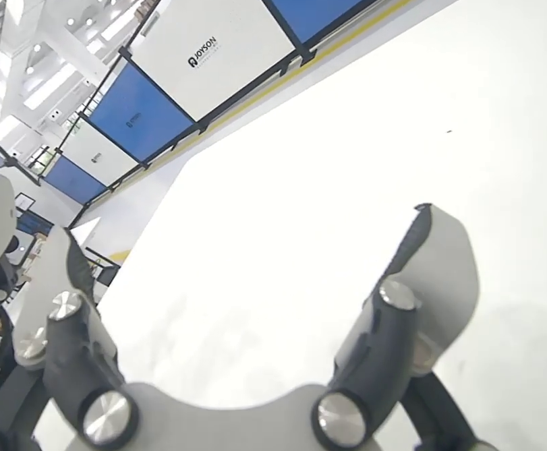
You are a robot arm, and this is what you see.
the spot at pixel (56,205) further from lens than the spot at pixel (436,251)
yes
the spot at pixel (290,133) further from lens than the spot at pixel (356,8)
no
the spot at pixel (351,222) further from lens than the spot at pixel (295,355)
yes
If you measured straight from the spot at pixel (436,251) to the spot at pixel (356,8) with a ruler, what would you get? Reply in plain English.
distance from the spot at pixel (436,251) to the spot at pixel (356,8) is roughly 247.5 centimeters
Let me check the distance from the spot at pixel (290,133) to the spot at pixel (272,25). Reply in plain English.
The distance of the spot at pixel (290,133) from the spot at pixel (272,25) is about 222.1 centimeters.
What depth does the camera see the spot at pixel (272,25) at? Reply in plain English.
Along the camera's viewing axis, the spot at pixel (272,25) is 219.1 centimeters out.
What's the 3D distance the spot at pixel (295,355) to the spot at pixel (351,222)? Reply in plain English.
The vector from the spot at pixel (295,355) to the spot at pixel (351,222) has a length of 11.8 centimeters.
